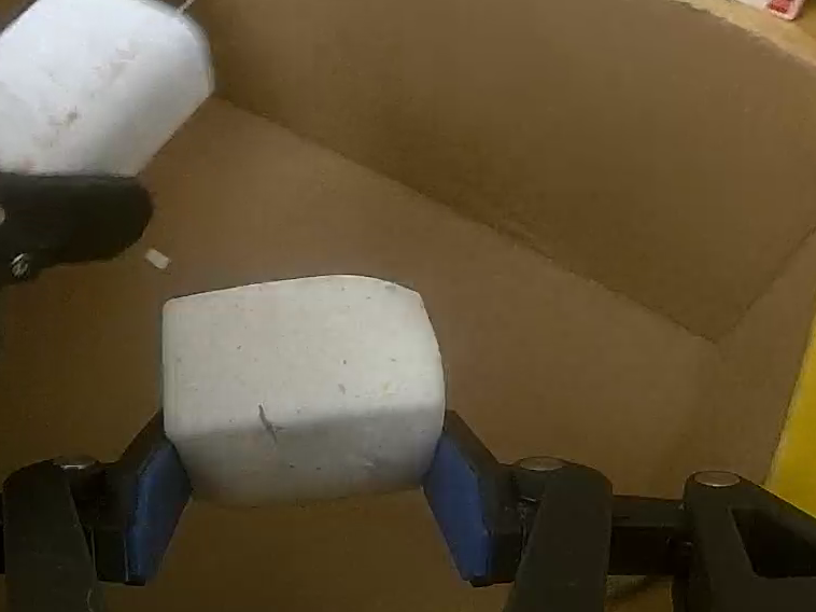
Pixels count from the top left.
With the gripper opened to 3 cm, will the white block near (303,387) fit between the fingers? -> No
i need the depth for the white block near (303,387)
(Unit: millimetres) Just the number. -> 124
